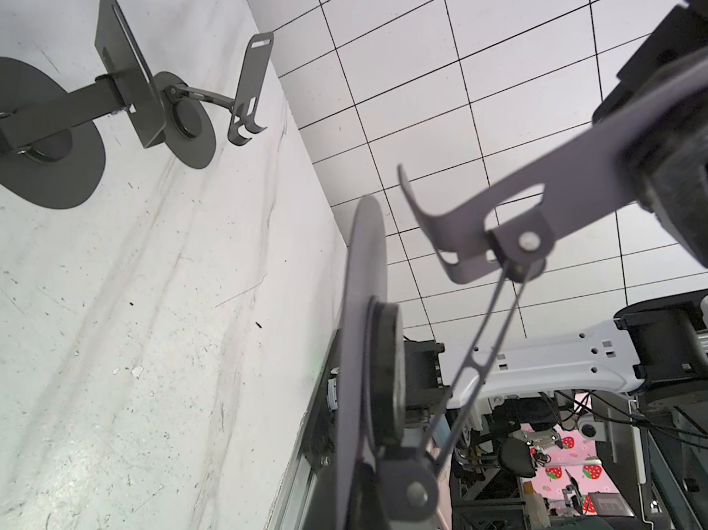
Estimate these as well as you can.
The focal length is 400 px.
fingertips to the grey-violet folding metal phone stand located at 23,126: 9 in
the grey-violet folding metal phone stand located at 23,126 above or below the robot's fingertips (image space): above
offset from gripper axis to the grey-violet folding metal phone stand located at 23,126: left by 7 in, up by 2 in
